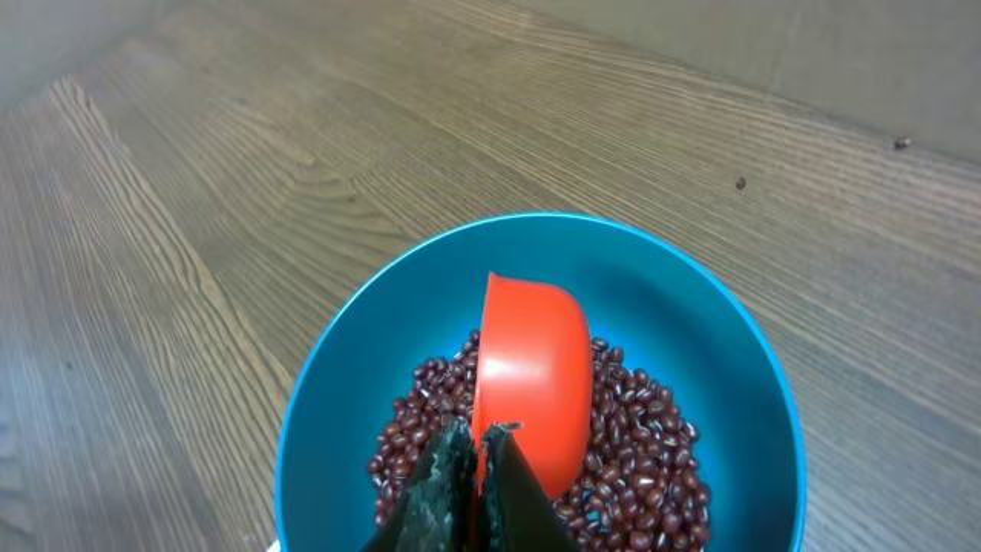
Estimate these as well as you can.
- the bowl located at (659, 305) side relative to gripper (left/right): right
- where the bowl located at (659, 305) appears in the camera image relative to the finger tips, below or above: above
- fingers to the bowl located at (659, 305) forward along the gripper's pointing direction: 0.10 metres
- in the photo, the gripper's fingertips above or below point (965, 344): below
